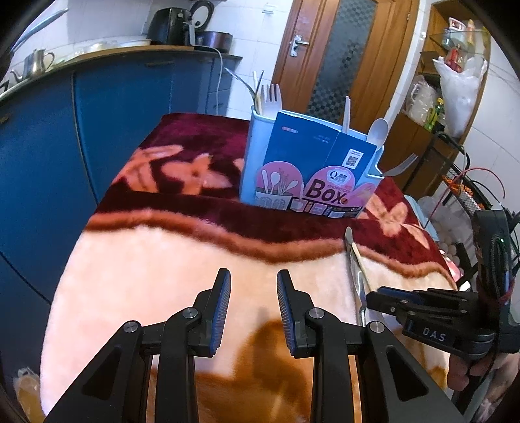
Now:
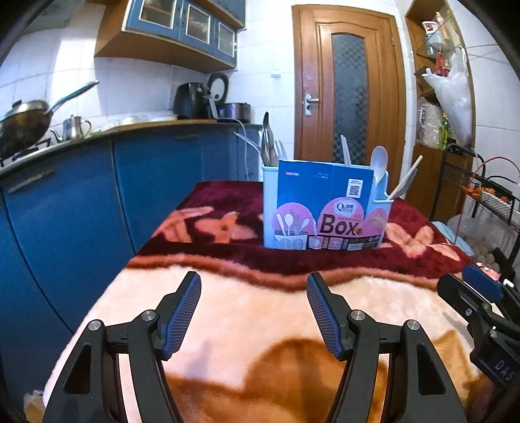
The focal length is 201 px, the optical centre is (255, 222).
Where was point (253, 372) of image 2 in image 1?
[242, 358]
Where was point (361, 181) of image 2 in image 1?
[361, 154]
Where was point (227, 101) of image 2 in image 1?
[207, 29]
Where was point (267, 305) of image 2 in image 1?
[250, 279]
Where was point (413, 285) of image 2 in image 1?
[387, 268]
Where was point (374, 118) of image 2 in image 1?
[363, 76]
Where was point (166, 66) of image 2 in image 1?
out of view
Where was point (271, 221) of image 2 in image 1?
[254, 176]
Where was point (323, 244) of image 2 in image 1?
[306, 208]
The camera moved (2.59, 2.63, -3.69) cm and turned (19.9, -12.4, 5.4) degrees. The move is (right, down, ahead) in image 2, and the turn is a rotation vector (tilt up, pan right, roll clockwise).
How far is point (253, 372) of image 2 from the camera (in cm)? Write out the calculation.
In image 1: (242, 358)
Lens distortion: too large to triangulate
Estimated depth ≈ 11.9 cm
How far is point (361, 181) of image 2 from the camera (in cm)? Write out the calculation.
In image 1: (361, 154)
Lens distortion: too large to triangulate
Estimated depth ≈ 21.8 cm
